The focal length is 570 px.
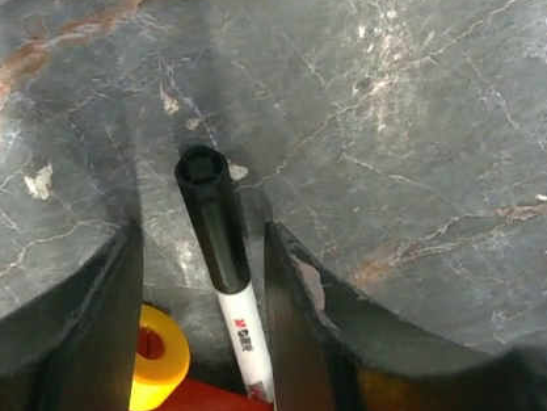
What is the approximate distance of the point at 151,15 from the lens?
111 millimetres

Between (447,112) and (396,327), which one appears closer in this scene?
(396,327)

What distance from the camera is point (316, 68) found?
0.413 feet

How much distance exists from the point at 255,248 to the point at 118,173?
0.146ft

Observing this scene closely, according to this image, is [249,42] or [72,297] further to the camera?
[249,42]

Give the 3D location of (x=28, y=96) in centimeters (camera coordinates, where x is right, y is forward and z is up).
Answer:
(-5.4, 11.8, 2.4)

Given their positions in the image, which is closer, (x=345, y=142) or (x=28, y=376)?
(x=28, y=376)

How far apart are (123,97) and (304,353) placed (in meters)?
0.071

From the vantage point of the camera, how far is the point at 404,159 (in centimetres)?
14.7

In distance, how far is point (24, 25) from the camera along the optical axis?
108 millimetres

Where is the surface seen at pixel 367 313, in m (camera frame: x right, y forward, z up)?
(0.014, 0.092, -0.017)

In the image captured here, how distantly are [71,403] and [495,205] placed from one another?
0.414ft

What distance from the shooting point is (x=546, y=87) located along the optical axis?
14.0cm

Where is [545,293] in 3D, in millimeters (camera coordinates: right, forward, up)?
(84, 190, -27)

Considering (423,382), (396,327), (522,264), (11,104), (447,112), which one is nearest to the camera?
(423,382)

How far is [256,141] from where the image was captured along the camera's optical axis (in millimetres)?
136

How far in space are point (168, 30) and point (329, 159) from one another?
2.04 inches

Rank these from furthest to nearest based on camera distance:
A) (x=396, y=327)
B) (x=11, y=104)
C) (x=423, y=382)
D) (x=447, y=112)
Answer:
(x=447, y=112)
(x=11, y=104)
(x=396, y=327)
(x=423, y=382)

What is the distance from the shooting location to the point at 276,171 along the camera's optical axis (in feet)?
0.467

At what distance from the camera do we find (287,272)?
0.359 ft

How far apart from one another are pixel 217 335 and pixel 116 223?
0.055 metres

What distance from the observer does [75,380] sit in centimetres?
7.6

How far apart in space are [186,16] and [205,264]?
7.2 centimetres
